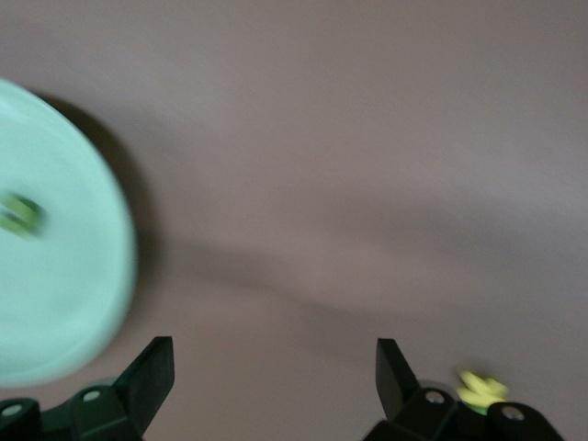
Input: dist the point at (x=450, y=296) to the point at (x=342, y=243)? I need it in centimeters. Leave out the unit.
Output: 8.3
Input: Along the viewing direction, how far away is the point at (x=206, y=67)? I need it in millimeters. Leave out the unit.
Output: 220
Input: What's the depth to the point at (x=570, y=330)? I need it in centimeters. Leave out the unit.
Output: 24.3
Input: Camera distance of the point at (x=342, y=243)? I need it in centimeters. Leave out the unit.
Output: 23.8
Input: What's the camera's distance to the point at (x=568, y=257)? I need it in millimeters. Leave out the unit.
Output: 234
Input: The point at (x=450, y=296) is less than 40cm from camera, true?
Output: Yes.
